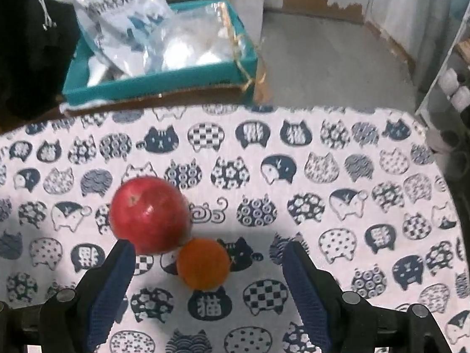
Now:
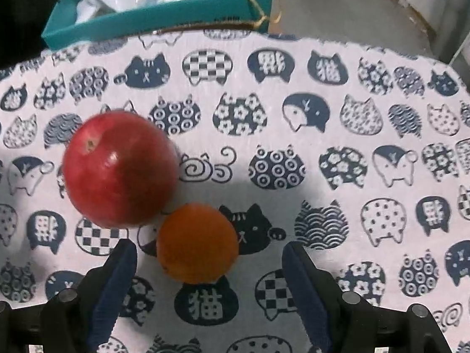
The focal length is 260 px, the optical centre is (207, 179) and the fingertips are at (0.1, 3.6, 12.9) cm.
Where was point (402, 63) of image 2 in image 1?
[359, 119]
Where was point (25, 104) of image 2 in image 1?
[60, 158]
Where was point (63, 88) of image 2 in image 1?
[94, 148]
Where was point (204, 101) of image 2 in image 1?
[204, 164]
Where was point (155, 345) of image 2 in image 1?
[174, 336]
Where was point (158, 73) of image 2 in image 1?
[169, 141]
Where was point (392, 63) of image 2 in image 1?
[350, 120]
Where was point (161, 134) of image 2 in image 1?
[177, 191]
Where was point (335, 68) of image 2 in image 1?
[302, 132]
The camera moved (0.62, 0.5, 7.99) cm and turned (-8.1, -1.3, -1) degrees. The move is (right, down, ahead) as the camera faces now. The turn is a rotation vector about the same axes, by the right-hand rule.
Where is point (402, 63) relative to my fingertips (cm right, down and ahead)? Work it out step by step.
Same point in image 1: (359, 119)
Lens distortion: too large to triangulate
Depth by eye ≈ 18.8 cm
Right of the camera ≈ 19.8 cm
Down from the camera ≈ -11.8 cm
From the fingertips = (right, down, depth) − fingertips = (19.8, -11.8, 18.8) − (0.1, 3.6, 12.9) = (19.7, -15.4, 5.9) cm
Would the fingertips close on that exact spot? no
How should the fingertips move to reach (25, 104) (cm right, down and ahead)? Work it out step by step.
Same point in image 1: (60, 158)
Lens distortion: too large to triangulate
Depth by eye ≈ 20.6 cm
Right of the camera ≈ -18.3 cm
Down from the camera ≈ -7.5 cm
From the fingertips = (right, down, depth) − fingertips = (-18.3, -7.5, 20.6) − (0.1, 3.6, 12.9) = (-18.4, -11.1, 7.7) cm
Would the fingertips close on that exact spot? no
